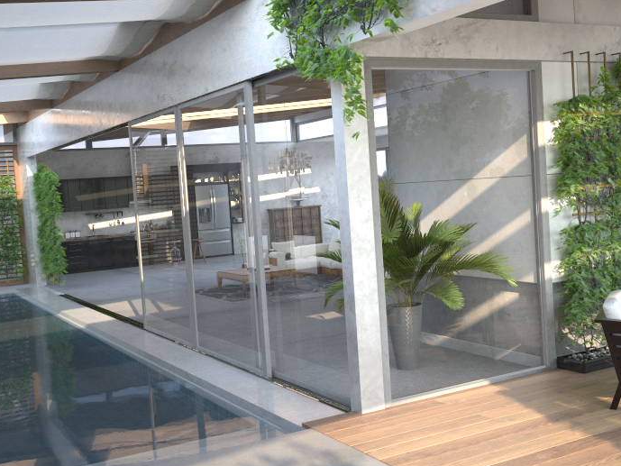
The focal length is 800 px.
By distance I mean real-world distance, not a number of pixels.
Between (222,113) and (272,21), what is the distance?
1599 millimetres

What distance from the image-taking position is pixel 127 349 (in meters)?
9.57

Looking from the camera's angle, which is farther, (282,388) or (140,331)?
(140,331)

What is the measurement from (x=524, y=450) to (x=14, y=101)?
458 inches

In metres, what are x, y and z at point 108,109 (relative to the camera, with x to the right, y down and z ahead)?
(-2.81, -1.72, 11.09)

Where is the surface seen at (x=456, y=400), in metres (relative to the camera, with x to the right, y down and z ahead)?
(1.12, 1.29, 6.17)

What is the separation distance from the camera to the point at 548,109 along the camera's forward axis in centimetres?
690

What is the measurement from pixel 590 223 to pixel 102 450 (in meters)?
4.40

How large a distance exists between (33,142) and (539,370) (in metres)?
12.1

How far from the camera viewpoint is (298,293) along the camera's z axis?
688 centimetres

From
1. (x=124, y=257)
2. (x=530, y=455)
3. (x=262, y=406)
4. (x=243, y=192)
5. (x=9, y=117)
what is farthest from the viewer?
(x=124, y=257)

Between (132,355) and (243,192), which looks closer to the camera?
(243,192)

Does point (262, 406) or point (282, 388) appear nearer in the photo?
point (262, 406)

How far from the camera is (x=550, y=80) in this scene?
6908mm

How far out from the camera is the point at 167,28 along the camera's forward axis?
29.1 feet

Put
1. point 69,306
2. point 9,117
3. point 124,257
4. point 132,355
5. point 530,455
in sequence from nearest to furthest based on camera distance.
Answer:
point 530,455 < point 132,355 < point 69,306 < point 9,117 < point 124,257

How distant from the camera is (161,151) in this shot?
9.37 meters

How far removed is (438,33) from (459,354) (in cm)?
256

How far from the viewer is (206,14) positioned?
7888 mm

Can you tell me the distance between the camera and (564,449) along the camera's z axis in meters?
4.96

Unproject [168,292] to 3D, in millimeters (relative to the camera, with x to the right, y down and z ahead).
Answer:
(-1716, 716, 9603)

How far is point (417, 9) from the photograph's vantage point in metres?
4.98

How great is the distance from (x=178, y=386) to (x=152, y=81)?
3.76 metres
